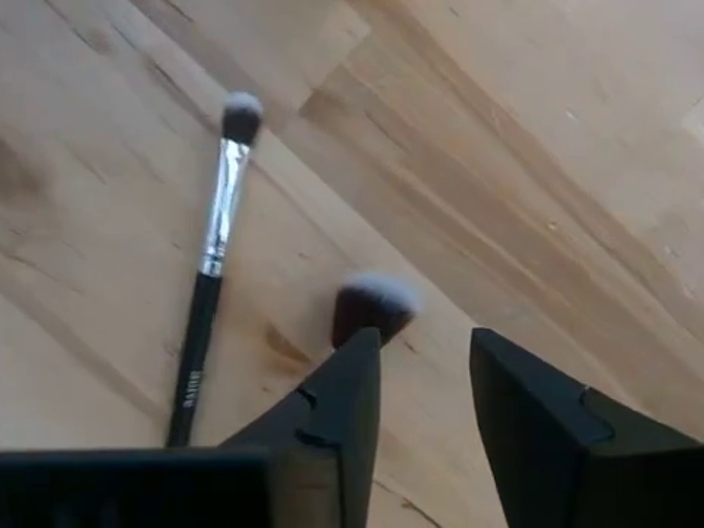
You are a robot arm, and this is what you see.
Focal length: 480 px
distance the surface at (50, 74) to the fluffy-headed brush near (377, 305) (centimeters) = 12.3
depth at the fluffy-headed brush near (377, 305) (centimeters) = 14.7
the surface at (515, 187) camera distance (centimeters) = 14.5
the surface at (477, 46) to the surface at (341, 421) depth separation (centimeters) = 7.8
